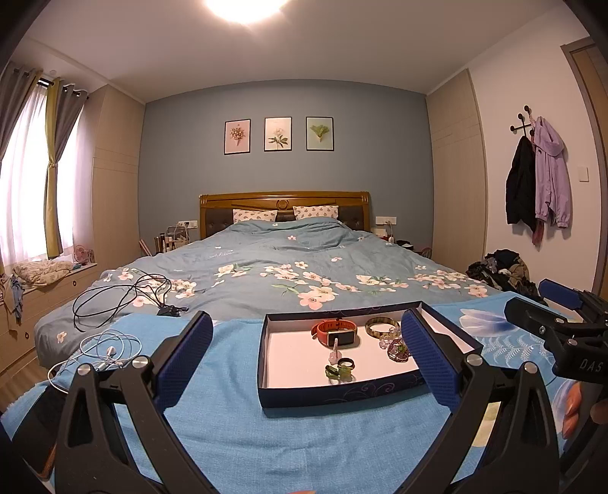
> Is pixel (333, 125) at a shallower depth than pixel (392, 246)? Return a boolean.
False
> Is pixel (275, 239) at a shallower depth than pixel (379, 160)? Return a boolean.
True
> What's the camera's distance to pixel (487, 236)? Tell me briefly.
The distance from the camera to pixel (487, 236) is 1.62 metres.
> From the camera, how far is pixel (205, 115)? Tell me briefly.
Seen from the camera, pixel (205, 115) lies at a depth of 2.23 metres.
